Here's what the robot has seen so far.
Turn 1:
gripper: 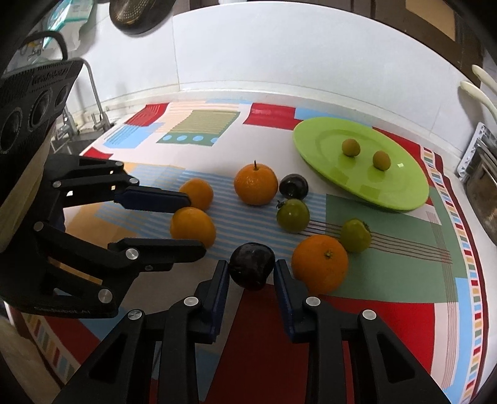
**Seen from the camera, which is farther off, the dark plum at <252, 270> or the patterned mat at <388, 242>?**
the patterned mat

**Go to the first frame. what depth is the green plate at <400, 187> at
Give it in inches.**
~7.6 inches

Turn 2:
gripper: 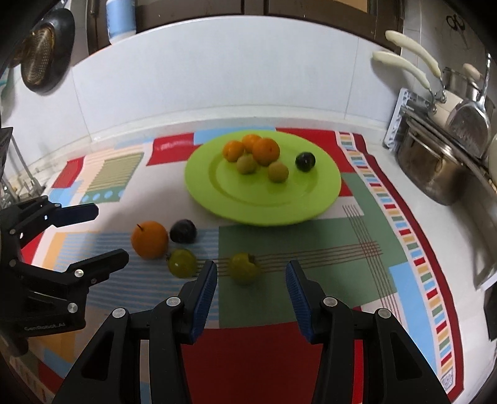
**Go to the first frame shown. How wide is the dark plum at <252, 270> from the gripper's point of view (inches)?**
~1.0 inches

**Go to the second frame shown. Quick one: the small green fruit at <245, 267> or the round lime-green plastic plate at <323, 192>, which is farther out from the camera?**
the round lime-green plastic plate

